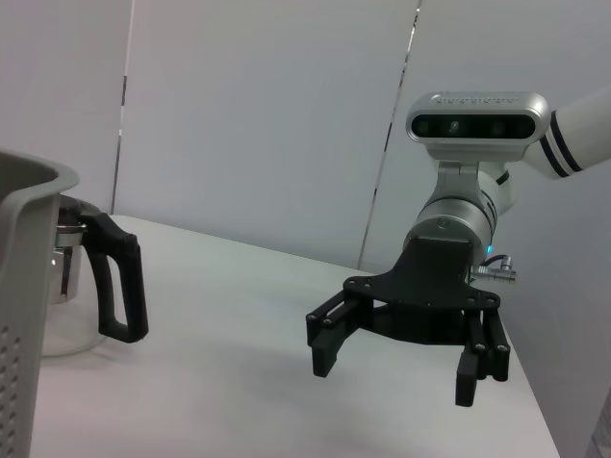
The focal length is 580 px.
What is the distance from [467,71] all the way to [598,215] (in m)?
0.25

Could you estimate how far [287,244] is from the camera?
2.886ft

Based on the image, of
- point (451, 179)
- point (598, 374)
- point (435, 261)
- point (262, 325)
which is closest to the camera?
point (435, 261)

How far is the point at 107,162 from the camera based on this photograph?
0.87m

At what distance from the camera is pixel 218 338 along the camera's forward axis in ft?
1.88

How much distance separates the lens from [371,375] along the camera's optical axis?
0.56 metres

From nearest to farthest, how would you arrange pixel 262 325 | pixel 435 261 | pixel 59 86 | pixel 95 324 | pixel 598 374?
1. pixel 435 261
2. pixel 95 324
3. pixel 262 325
4. pixel 59 86
5. pixel 598 374

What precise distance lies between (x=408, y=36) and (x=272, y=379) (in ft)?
1.64

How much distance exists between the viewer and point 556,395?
32.51 inches

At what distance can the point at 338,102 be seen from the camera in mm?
818

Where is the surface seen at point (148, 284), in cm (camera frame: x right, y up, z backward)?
(-17.8, -6.3, -66.4)

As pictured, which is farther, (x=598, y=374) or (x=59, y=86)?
(x=598, y=374)

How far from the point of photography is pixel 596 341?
798mm

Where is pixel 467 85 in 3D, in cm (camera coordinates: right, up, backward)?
(21.4, 19.1, -78.7)

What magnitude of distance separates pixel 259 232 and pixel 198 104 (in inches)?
8.13

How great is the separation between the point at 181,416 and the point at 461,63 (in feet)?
1.89

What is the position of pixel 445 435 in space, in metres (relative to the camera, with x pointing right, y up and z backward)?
(0.116, -0.172, -0.490)

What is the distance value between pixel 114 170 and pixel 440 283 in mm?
641

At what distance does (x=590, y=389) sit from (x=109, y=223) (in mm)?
685

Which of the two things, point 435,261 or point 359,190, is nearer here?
point 435,261

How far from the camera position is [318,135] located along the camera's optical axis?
0.83 m

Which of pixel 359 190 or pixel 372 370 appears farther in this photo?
pixel 359 190

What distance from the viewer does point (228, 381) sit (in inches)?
19.73
